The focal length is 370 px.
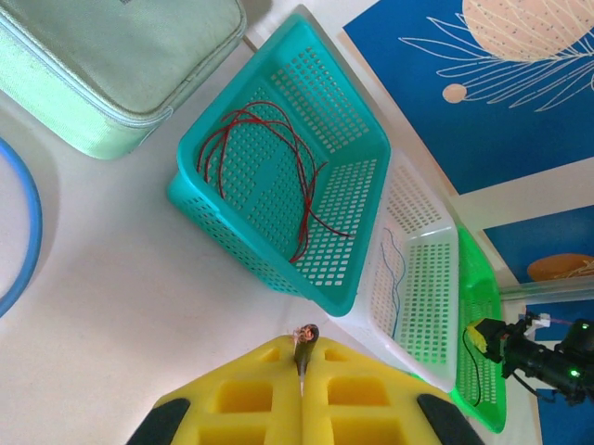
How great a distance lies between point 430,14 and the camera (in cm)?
50.2

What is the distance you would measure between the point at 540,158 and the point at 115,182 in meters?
0.674

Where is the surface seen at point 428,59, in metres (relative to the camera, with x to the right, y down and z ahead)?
(0.199, -0.247, 0.552)

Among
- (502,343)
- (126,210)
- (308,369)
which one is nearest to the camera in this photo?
(308,369)

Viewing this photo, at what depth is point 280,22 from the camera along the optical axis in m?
0.561

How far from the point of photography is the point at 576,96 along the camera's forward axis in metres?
0.540

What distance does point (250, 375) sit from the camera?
7.2 centimetres

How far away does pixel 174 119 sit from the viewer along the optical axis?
1.432 feet

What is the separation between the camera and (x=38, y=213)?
0.996 ft

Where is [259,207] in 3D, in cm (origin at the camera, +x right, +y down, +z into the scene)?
(-5.2, -2.0, 49.7)

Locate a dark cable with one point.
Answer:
(304,336)

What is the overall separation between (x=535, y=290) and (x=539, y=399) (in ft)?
0.842

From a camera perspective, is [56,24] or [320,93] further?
[320,93]

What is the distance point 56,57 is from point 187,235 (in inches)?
8.12

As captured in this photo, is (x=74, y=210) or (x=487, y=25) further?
(x=487, y=25)

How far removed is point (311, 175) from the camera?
1.970 ft

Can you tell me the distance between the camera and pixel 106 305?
0.331m

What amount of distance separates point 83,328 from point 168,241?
0.380ft
